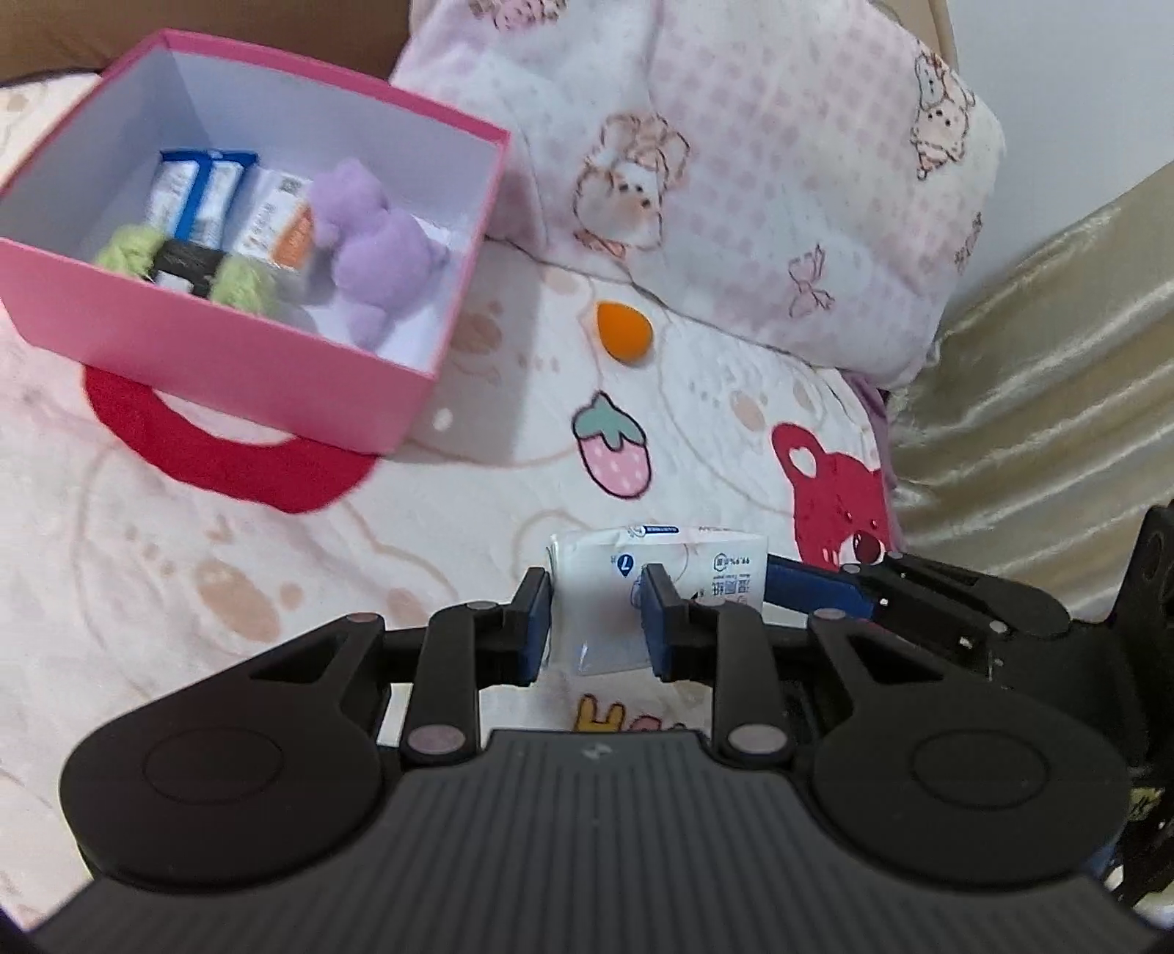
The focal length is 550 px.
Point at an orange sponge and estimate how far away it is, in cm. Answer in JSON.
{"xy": [625, 332], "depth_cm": 41.7}
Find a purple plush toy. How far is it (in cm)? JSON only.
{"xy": [385, 260], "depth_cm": 31.5}
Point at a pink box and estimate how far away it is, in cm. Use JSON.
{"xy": [352, 395], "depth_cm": 24.3}
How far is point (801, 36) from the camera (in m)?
0.344
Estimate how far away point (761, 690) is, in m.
0.070
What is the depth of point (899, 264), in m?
0.496
